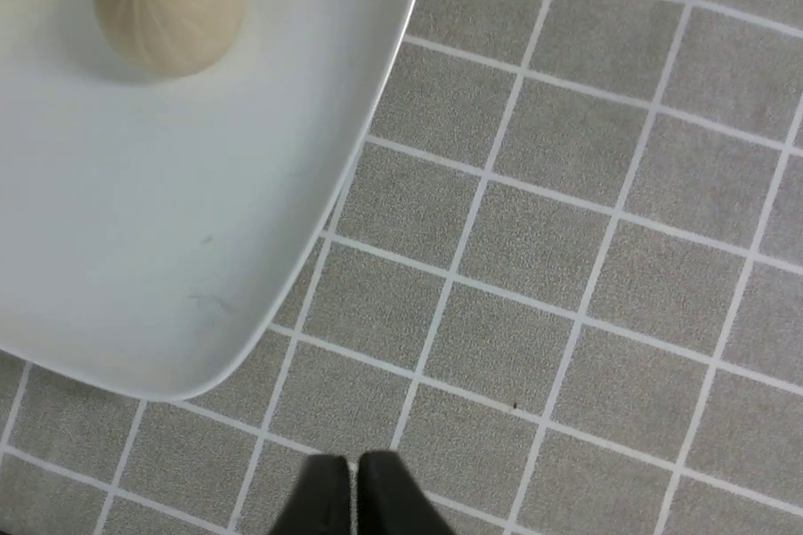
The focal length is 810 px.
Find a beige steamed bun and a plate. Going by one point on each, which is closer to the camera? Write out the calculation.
Beige steamed bun: at (169, 11), depth: about 27.5 cm
Plate: at (85, 237), depth: about 31.7 cm
Depths: 27.5 < 31.7
Closer to the camera: beige steamed bun
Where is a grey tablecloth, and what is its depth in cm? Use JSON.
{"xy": [618, 283], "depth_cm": 30.1}
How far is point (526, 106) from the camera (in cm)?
30.7
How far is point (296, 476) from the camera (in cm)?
31.7
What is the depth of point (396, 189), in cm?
31.3
